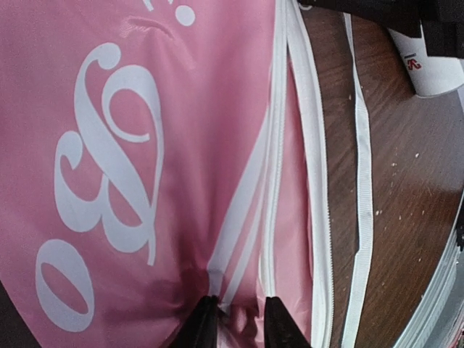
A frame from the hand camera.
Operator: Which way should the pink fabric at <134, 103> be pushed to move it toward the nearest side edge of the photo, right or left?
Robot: Left
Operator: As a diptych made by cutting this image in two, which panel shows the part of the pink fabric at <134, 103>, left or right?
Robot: Left
